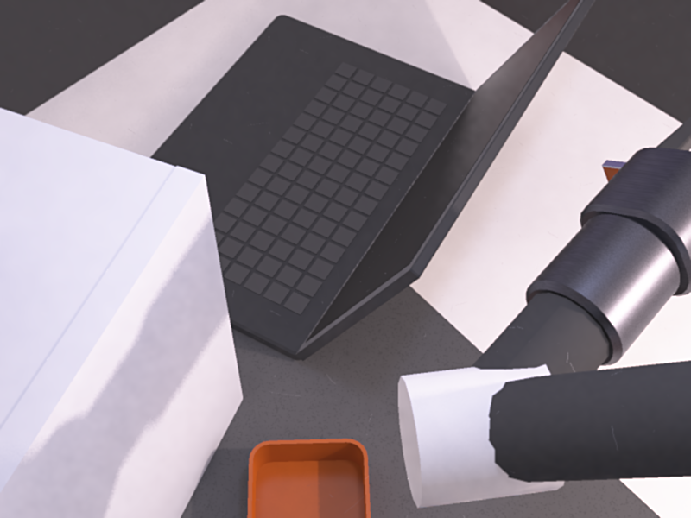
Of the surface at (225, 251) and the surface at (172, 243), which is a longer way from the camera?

The surface at (225, 251)

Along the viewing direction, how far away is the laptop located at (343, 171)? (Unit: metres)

0.874 m

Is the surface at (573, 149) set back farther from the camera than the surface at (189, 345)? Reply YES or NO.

YES

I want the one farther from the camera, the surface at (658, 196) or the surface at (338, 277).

The surface at (338, 277)

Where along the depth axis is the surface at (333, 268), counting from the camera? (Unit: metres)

0.816 m

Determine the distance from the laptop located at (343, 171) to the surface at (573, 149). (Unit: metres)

0.214 m

